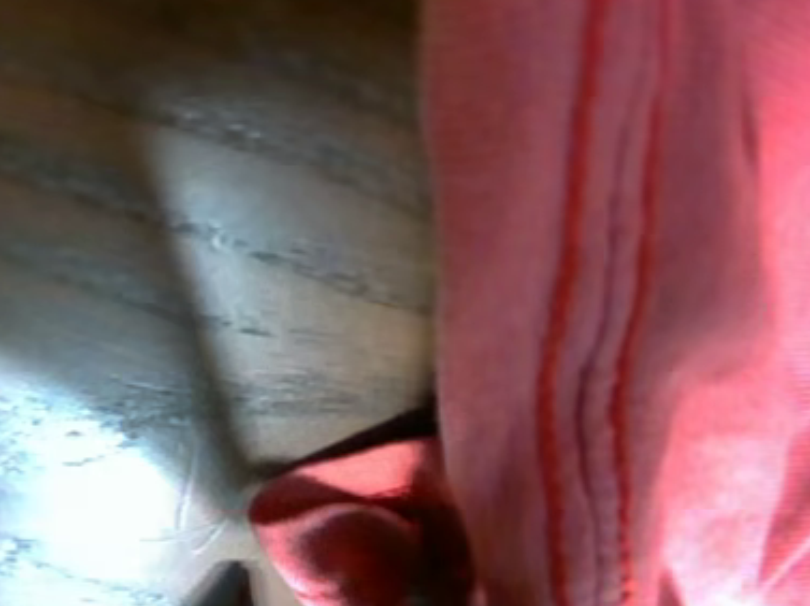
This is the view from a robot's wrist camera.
Give the horizontal offset in the image from the fingertips to the red cloth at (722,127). Roughly is fine.
Right: 34 mm
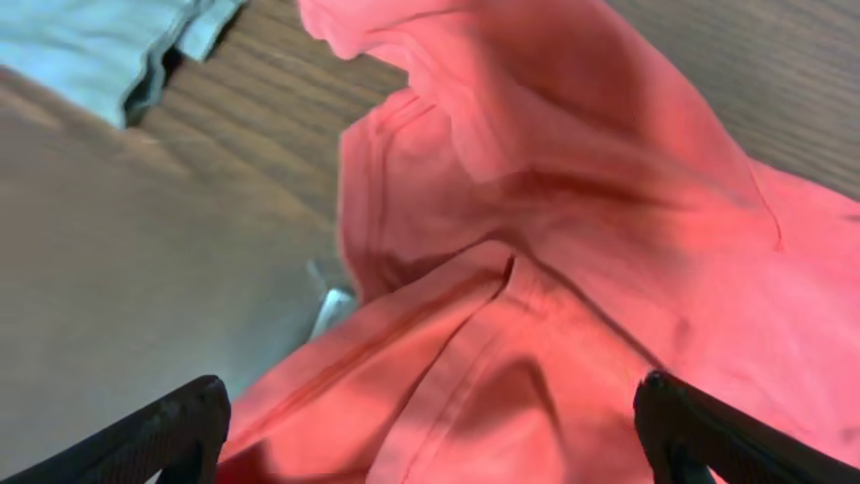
Give the horizontal offset in the image from the fingertips to the red cloth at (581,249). Roughly is fine.
Right: 68 mm
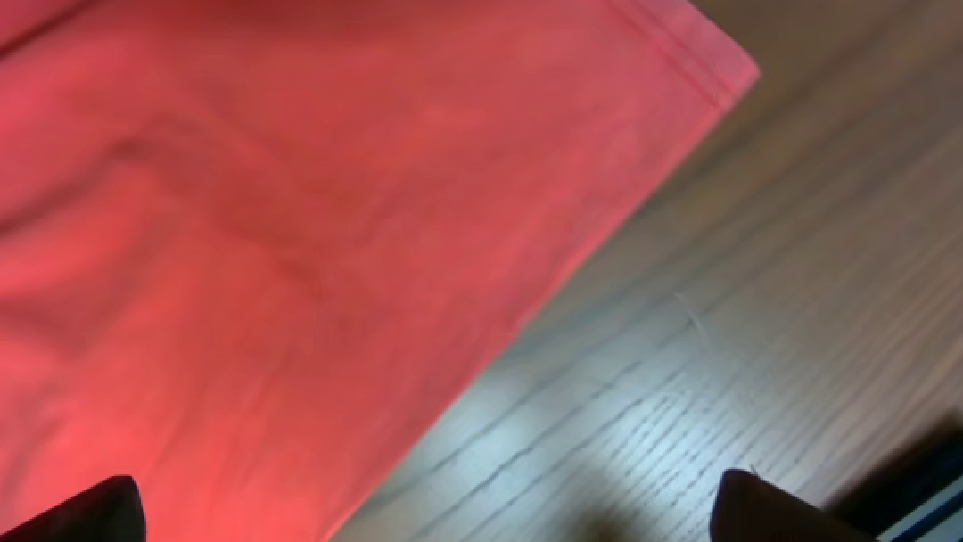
Give the horizontal offset in the image from the fingertips to the red cloth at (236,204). Roughly is fine.
Left: 82 mm
